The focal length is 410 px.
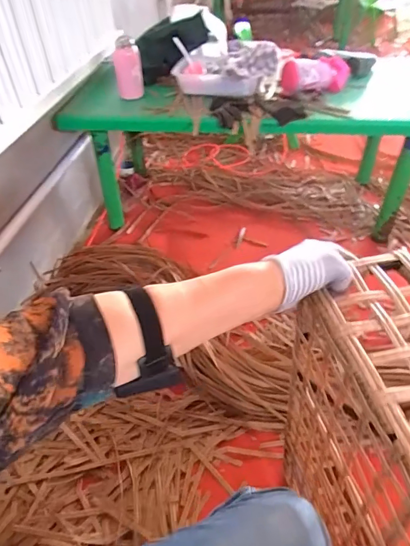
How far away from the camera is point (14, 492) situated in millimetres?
911

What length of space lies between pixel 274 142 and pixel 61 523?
212.0 cm

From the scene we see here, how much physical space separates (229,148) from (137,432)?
5.795 ft

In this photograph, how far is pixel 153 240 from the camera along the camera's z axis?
71.18 inches

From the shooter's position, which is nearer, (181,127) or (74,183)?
(181,127)

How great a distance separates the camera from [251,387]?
3.497 ft

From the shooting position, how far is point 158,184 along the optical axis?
214.2cm

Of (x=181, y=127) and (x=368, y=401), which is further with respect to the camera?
(x=181, y=127)

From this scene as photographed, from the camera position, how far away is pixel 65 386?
32.2 cm

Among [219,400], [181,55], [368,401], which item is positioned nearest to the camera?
[368,401]

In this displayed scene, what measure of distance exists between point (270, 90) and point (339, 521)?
135.9 centimetres

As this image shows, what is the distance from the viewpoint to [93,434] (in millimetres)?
1014

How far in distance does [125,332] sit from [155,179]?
1893mm

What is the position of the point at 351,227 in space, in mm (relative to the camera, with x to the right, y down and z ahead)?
(619, -194, 1730)

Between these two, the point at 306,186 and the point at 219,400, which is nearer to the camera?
the point at 219,400

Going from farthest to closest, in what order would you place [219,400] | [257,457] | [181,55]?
[181,55] → [219,400] → [257,457]

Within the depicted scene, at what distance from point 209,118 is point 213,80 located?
0.513 feet

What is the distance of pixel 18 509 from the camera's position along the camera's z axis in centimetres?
88.1

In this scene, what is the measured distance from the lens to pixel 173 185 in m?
2.14

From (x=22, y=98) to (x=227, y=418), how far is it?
1.06 meters

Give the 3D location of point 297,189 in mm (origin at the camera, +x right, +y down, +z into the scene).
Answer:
(443, -399, 1961)

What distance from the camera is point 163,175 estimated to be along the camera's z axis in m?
2.18

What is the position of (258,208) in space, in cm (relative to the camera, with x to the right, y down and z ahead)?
(24.7, -29.8, 188.0)
